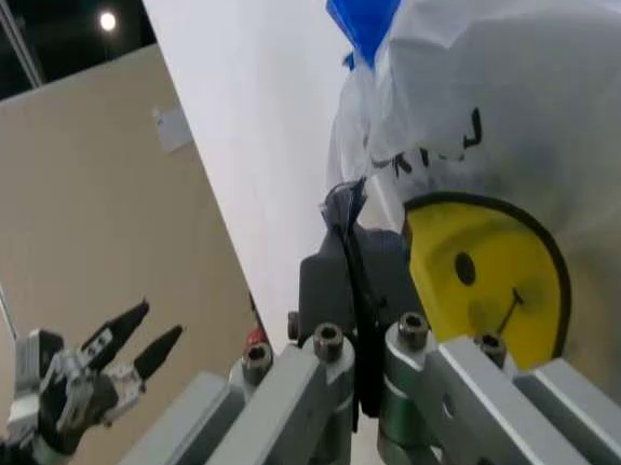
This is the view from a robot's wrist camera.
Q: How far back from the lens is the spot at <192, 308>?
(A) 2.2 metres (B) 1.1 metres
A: (A) 2.2 metres
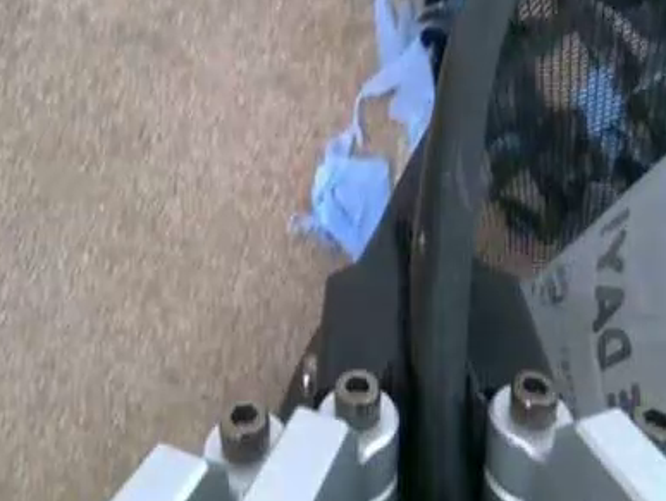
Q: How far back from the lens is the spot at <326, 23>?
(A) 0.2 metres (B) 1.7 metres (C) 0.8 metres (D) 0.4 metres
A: (D) 0.4 metres
